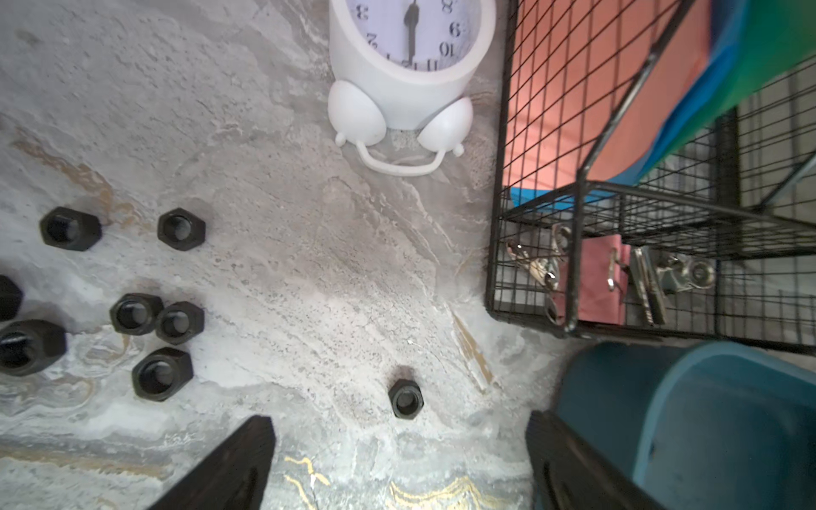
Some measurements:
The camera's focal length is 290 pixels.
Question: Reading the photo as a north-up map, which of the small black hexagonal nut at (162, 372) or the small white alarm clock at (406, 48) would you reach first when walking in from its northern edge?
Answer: The small white alarm clock.

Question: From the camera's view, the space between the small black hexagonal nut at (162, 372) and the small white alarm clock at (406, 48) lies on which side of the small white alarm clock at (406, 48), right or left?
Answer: Left.

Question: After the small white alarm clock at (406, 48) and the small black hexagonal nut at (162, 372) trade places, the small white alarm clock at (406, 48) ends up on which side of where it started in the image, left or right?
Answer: Left.

